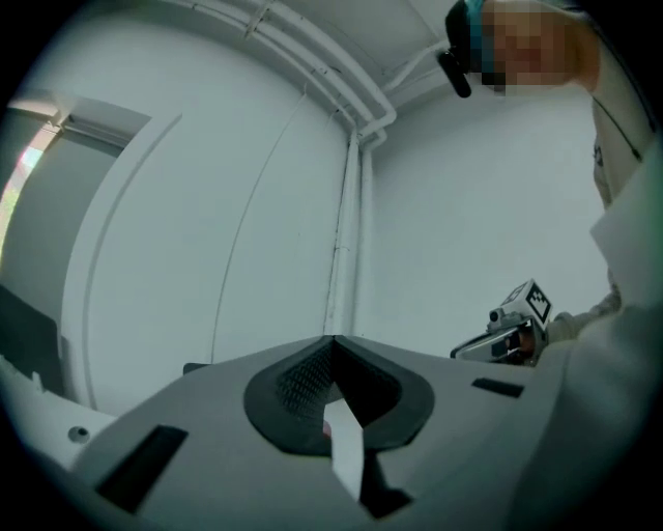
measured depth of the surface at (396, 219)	108.3 centimeters.
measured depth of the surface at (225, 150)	50.8 centimeters.
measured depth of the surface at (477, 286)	66.2 centimeters.
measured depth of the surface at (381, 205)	119.7 centimeters.
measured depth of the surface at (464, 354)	15.0 centimeters.
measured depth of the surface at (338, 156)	107.9 centimeters.
